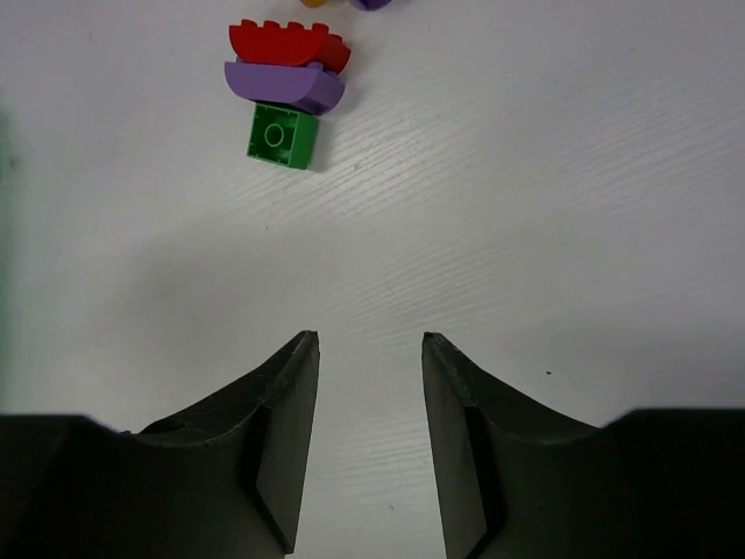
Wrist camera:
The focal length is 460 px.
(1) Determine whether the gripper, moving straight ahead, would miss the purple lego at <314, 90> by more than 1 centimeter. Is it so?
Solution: Yes
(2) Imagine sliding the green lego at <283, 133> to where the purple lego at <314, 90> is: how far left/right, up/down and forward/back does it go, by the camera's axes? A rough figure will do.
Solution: Right: 2 centimeters, up: 2 centimeters, back: 2 centimeters
